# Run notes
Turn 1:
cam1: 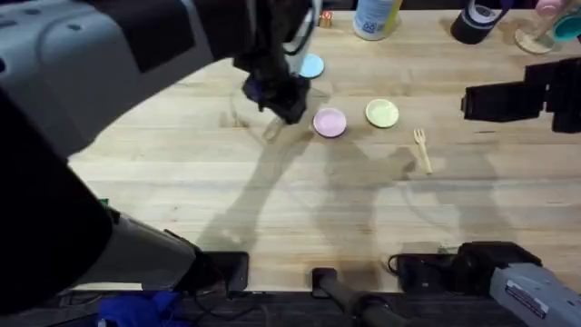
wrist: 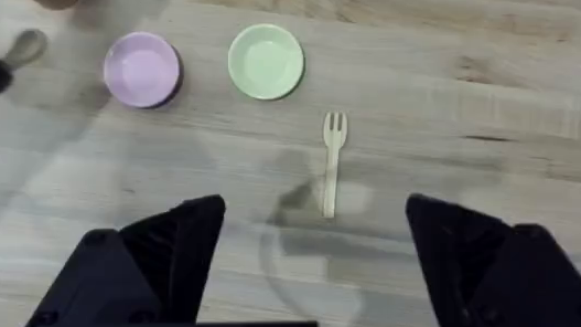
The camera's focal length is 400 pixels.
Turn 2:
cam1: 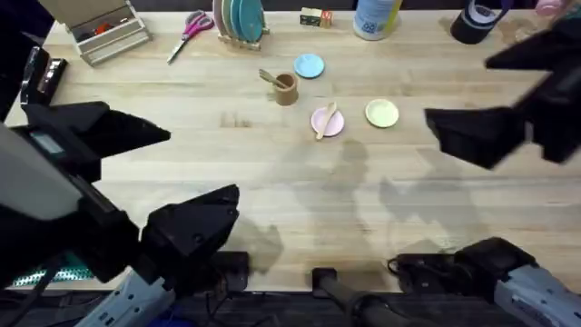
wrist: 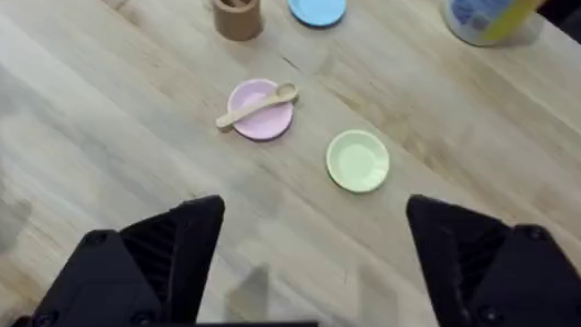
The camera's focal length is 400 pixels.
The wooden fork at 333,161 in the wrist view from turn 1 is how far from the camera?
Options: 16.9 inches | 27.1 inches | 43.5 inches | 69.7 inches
16.9 inches
